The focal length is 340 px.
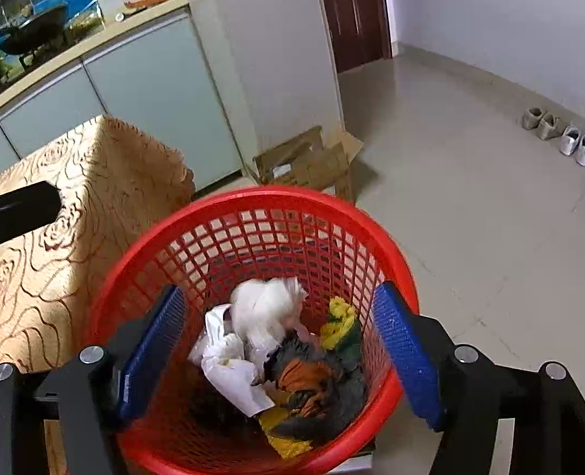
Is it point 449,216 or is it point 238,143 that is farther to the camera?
point 238,143

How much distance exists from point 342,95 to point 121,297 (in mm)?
1758

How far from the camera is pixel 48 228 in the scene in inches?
10.80

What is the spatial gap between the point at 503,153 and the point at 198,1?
126.5 centimetres

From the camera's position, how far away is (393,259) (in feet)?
0.606

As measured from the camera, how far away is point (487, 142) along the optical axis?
1.222 meters

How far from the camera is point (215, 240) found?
0.267 meters

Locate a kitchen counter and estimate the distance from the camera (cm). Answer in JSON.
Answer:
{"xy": [29, 79], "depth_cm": 71.6}

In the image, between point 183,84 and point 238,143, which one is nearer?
point 183,84

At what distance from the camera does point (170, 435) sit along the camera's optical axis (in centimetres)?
18.1

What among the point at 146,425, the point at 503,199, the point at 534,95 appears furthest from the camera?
the point at 534,95

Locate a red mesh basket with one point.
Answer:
(130,294)

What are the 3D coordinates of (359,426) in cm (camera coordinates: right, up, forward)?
(3.0, -8.5, 13.0)

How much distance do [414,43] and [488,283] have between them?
1744mm

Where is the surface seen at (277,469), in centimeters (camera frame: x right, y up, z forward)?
(-0.5, -10.4, 12.4)

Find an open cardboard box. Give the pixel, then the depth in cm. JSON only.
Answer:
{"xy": [315, 164], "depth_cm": 96.9}

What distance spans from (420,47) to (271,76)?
1.512m

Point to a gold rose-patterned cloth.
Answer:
(65, 196)

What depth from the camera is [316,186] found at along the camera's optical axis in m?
1.007

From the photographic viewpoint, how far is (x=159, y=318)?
9.4cm

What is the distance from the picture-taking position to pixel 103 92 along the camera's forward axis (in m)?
0.879
